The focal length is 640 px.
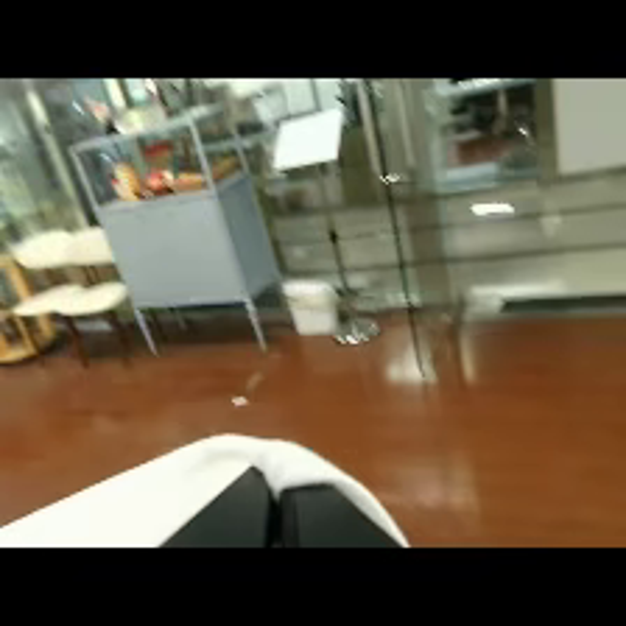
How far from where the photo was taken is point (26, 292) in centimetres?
489.3

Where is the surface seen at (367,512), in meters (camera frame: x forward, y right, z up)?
(0.158, 0.024, -0.041)

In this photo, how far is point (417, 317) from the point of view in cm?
326.8

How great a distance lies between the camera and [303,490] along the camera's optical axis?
0.165 meters

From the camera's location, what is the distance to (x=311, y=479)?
170 millimetres

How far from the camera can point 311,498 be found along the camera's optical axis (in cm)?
15.9

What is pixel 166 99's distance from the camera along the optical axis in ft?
11.166

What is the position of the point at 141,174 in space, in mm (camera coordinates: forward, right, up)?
(3762, -767, 1018)

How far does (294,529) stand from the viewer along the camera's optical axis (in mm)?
148

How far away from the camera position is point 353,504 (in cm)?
15.7

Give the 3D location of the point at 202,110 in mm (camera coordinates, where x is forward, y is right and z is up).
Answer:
(3338, -360, 1238)

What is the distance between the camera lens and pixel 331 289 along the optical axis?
3648 millimetres
